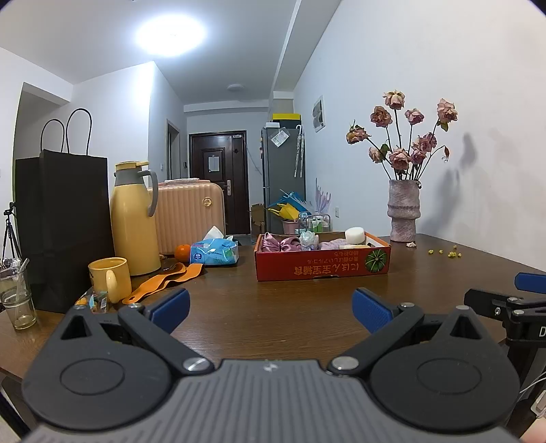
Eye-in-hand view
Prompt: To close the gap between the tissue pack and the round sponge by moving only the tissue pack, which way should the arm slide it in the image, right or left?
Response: right

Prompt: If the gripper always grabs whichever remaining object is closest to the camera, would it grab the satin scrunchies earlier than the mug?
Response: no

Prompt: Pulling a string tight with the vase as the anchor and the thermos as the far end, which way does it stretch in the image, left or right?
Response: left

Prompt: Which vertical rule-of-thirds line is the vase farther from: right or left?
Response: left

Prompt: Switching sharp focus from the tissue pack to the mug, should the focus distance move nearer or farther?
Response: nearer

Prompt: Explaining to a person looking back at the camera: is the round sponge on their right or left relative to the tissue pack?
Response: left

